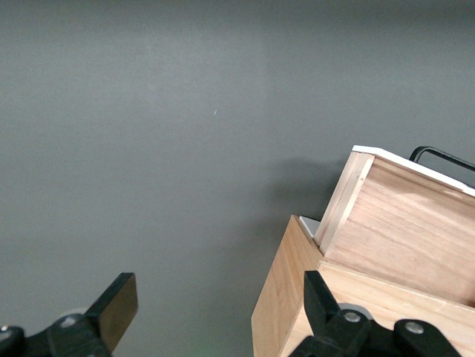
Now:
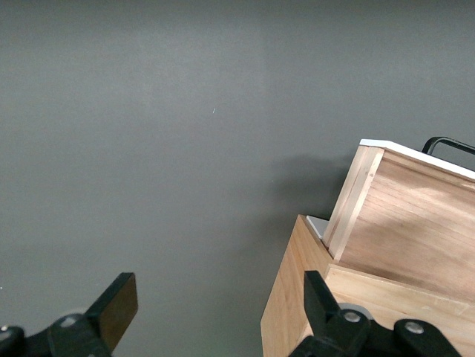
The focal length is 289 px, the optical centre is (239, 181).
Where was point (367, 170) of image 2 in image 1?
[358, 175]
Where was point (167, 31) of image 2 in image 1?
[174, 34]
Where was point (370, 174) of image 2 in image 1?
[361, 178]
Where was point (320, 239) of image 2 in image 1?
[312, 238]
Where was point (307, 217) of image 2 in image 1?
[300, 217]
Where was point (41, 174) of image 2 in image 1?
[44, 166]
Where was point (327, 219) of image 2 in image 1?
[319, 219]
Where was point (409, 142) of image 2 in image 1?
[398, 150]
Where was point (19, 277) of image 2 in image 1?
[17, 266]
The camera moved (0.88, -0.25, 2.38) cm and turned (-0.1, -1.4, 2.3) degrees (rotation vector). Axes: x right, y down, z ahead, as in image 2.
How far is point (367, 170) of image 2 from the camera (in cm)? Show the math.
Same point in image 1: (358, 175)
Lens distortion: small
Corrected for the turn = (358, 175) rotated by (0.1, 1.4, -2.3) degrees = (366, 169)
Disparity in x = 366 − 367 = -1 px, too small to triangulate
Estimated depth ≈ 37.4 cm
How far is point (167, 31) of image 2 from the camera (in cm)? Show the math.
Same point in image 1: (174, 34)
Lens distortion: small
Corrected for the turn = (174, 34) rotated by (0.1, 1.4, -2.3) degrees = (176, 37)
Disparity in x = 176 − 167 = 9 px, too small to triangulate
Estimated depth ≈ 49.2 cm
